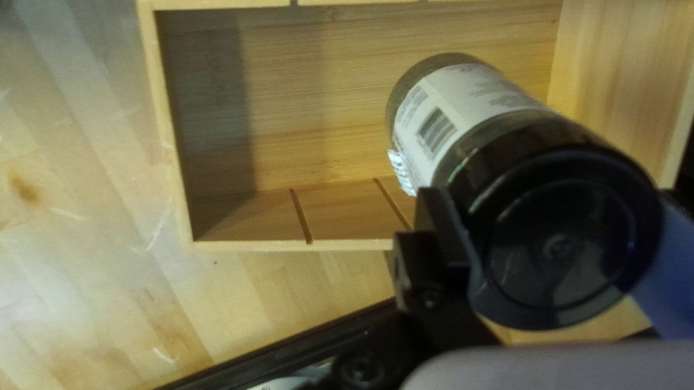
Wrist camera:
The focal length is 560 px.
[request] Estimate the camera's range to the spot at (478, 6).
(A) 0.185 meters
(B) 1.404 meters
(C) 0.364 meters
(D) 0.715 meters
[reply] C
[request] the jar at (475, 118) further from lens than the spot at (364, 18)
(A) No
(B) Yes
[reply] A
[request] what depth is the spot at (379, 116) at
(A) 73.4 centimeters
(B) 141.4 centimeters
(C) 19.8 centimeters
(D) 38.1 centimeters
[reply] D
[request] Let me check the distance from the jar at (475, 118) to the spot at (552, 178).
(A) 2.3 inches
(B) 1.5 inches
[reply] B
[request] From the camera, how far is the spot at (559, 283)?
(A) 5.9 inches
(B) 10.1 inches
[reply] A
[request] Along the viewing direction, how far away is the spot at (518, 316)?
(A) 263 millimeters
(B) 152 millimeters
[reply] B
